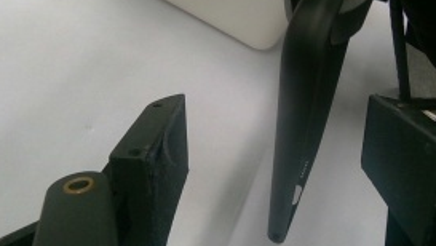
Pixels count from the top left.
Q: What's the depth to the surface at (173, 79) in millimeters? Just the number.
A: 299
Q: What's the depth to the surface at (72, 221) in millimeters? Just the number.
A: 63
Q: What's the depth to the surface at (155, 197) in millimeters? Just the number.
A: 78
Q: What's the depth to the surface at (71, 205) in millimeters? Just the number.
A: 67
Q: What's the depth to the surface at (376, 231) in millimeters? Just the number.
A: 279
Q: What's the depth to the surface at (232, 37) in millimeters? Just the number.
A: 340
